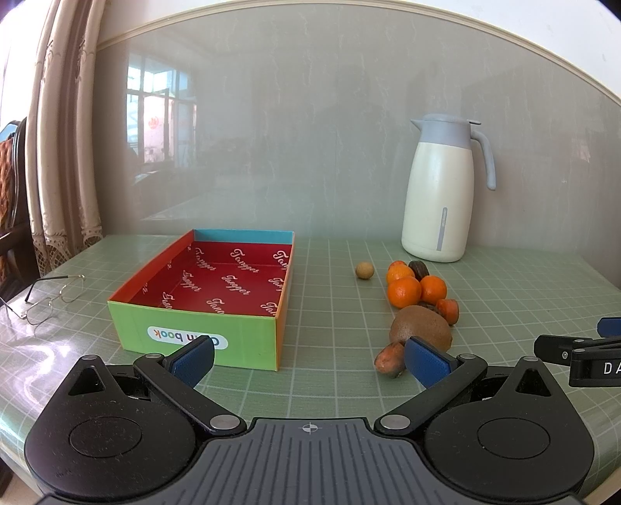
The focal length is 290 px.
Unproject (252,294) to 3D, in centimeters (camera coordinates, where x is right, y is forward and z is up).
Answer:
(-7.4, 36.6, -3.4)

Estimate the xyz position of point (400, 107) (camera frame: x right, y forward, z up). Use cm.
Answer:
(18.5, 50.8, 32.8)

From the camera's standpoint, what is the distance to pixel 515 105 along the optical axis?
46.6 centimetres

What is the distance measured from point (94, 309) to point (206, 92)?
48.7 cm

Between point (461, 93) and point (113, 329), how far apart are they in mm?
736

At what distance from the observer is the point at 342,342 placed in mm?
287

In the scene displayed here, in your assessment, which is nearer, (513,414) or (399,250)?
(513,414)

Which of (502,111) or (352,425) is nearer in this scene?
(352,425)

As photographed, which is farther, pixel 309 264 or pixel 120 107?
pixel 120 107

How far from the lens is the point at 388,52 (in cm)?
46.2

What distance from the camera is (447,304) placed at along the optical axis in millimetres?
305

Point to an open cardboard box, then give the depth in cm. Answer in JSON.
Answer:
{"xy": [193, 323], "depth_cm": 22.2}

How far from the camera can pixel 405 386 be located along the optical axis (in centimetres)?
22.8

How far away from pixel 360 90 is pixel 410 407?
592 millimetres

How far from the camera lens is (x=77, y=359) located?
21.6cm

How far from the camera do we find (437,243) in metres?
0.472

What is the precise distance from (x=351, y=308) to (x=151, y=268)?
0.813ft

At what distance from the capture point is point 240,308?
0.335m
